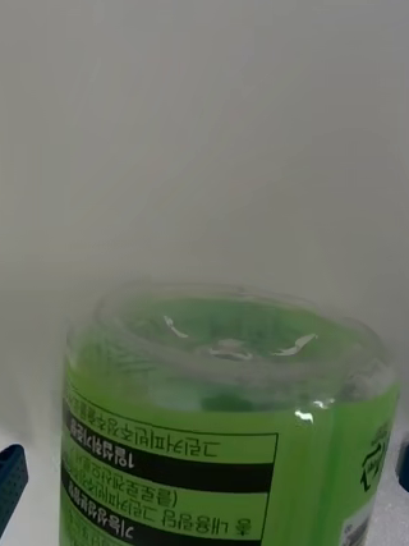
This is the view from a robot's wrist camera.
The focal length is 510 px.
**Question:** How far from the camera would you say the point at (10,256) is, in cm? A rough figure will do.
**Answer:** Around 14 cm

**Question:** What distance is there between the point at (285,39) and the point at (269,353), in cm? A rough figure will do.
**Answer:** Around 7 cm

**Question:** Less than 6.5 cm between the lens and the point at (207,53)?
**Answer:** No

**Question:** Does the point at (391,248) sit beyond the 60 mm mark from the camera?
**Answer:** Yes

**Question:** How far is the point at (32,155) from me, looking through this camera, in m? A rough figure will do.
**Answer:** Around 0.13 m

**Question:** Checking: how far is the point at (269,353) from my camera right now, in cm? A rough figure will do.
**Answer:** Around 13 cm

